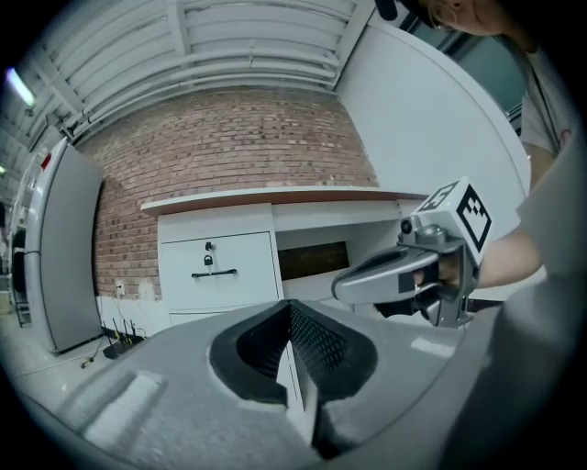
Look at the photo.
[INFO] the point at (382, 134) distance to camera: 1023 millimeters
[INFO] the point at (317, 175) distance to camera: 1058 millimeters
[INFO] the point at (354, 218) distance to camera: 429 millimeters
